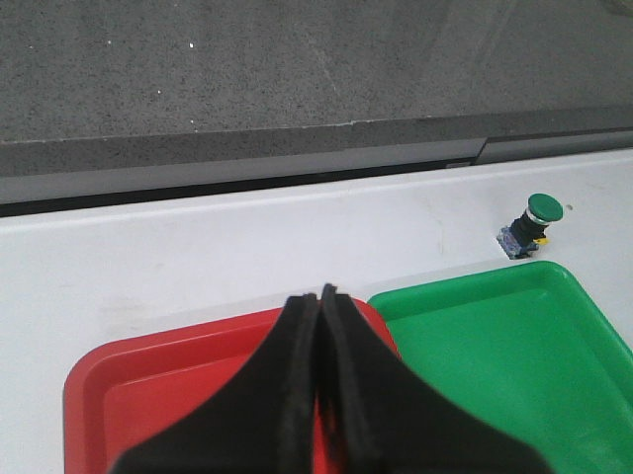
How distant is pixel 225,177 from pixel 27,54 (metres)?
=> 0.231
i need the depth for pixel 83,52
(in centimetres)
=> 51.6
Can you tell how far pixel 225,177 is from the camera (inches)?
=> 21.5
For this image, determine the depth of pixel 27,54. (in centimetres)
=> 49.6
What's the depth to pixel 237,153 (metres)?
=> 0.504
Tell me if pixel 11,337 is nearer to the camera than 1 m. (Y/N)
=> Y.
